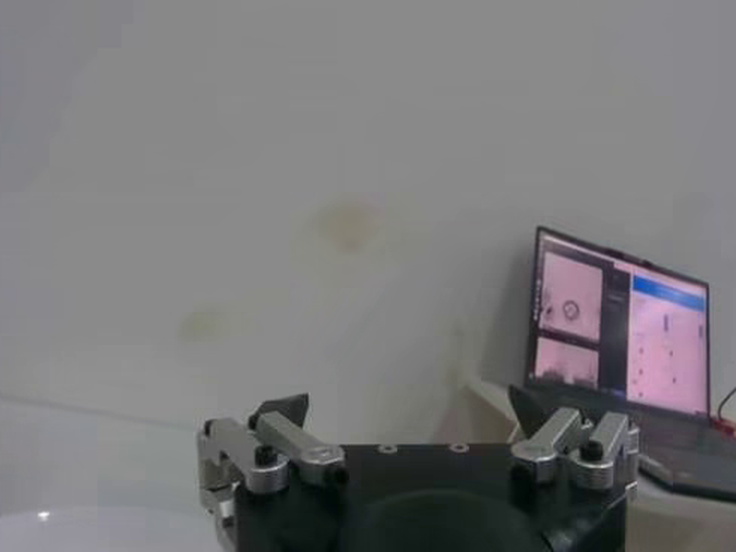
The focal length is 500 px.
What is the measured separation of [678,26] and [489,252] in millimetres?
526

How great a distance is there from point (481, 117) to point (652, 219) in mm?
363

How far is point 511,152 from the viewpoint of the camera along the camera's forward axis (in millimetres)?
777

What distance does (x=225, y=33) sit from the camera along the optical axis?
0.670m

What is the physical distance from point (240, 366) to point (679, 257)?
773 millimetres

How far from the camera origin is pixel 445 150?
0.752 metres

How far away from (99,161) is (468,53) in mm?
542

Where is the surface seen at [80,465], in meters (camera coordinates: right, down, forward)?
(-0.295, 0.194, 0.511)

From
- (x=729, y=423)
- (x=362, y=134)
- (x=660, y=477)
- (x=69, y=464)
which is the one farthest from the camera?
(x=729, y=423)

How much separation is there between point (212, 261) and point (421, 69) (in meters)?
0.413

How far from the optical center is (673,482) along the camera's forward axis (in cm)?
42.7

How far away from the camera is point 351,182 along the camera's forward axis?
723mm

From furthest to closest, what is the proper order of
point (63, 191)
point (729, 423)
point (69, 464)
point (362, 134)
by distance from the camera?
point (729, 423)
point (362, 134)
point (63, 191)
point (69, 464)

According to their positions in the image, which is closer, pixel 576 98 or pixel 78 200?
pixel 78 200

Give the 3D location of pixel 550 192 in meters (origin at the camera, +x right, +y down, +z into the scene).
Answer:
(0.300, -0.136, 0.797)

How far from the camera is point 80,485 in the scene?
47.6 cm

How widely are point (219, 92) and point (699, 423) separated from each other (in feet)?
2.870

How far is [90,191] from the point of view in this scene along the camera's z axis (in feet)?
2.111

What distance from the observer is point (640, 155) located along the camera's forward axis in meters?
0.830

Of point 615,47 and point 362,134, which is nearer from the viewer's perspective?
point 362,134

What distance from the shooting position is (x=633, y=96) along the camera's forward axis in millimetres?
820

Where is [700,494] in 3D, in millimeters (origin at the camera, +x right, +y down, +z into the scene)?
(304, 199, 430)
